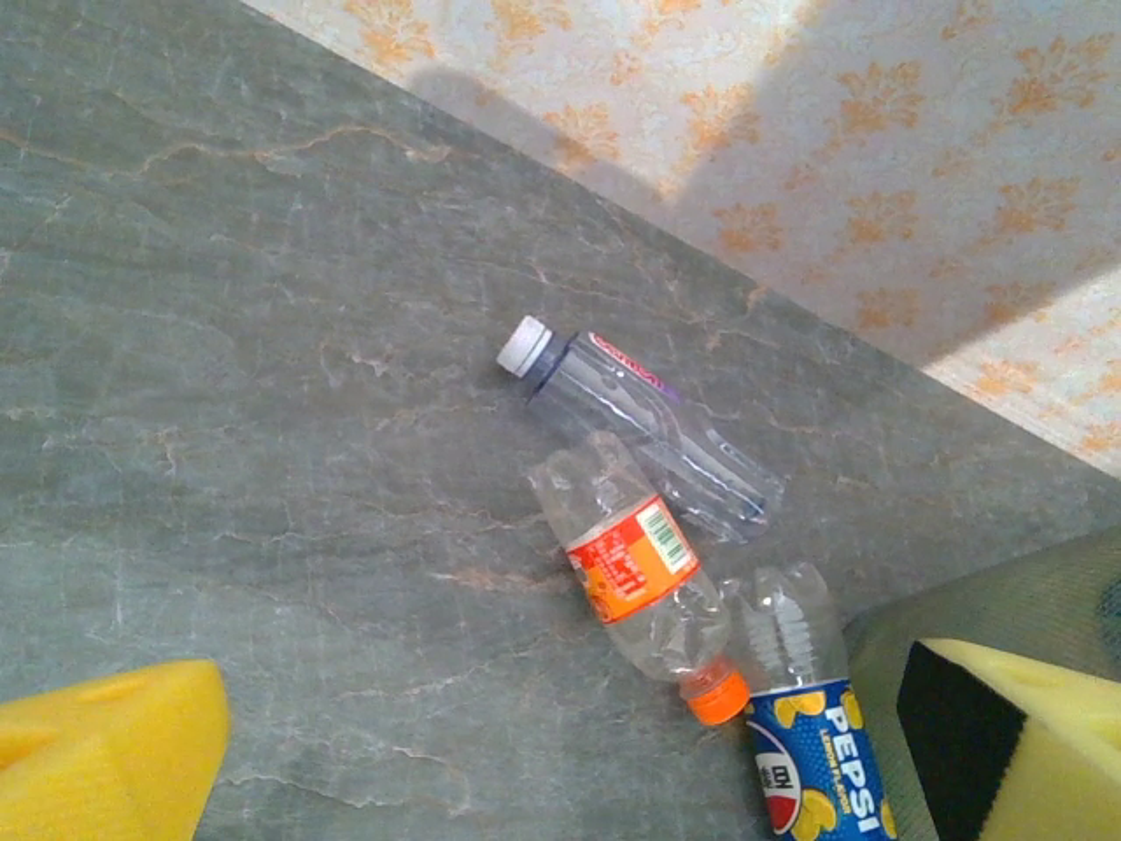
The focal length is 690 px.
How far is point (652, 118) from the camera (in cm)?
46.0
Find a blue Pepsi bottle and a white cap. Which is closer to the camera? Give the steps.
Blue Pepsi bottle: at (810, 736), depth ≈ 33.3 cm
White cap: at (524, 347), depth ≈ 37.2 cm
Compare the depths: 33.3 < 37.2
Answer: blue Pepsi bottle
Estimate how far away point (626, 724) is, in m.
0.35
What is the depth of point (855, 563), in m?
0.47
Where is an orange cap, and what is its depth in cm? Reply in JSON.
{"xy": [715, 694], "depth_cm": 33.9}
